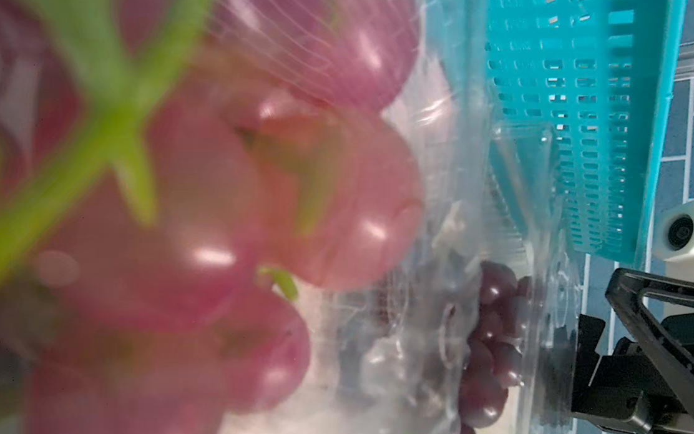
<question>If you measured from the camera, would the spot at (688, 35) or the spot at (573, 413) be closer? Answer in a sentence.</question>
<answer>It looks like the spot at (573, 413) is nearer.</answer>
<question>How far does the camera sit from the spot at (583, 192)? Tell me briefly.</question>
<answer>Close to 0.271 meters.</answer>
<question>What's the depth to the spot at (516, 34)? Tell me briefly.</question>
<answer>Around 0.199 meters.</answer>
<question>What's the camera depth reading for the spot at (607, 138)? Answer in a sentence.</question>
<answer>The spot at (607, 138) sits about 0.223 meters away.</answer>
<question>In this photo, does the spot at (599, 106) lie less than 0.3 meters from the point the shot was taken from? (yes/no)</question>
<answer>yes</answer>
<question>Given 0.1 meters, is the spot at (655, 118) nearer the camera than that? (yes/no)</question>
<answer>no</answer>
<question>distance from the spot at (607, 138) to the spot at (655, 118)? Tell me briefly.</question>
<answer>Approximately 0.040 meters.</answer>
